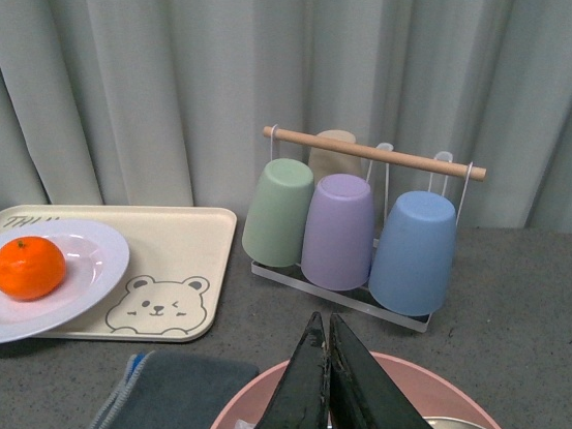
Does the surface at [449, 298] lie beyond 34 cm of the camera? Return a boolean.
True
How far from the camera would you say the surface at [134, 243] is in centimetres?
About 59.9 cm.
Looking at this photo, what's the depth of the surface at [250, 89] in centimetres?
The depth is 54.9 cm.
